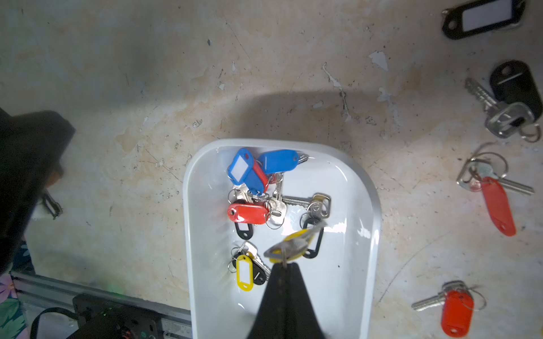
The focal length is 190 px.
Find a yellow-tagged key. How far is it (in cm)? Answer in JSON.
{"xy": [244, 263], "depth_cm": 23.3}
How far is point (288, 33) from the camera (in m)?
0.18
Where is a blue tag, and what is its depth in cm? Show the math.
Pixel: (278, 161)
Endpoints: (262, 164), (299, 157)
Size in the image = √((299 - 262)² + (164 - 157)²) = 38 px
Physical size ≈ 3.7 cm
Depth = focal length × physical size / size in the image = 190 × 3.7 / 38 = 18.5 cm
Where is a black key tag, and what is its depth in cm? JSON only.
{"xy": [244, 228], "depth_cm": 23.0}
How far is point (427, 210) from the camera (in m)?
0.18
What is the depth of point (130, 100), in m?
0.25
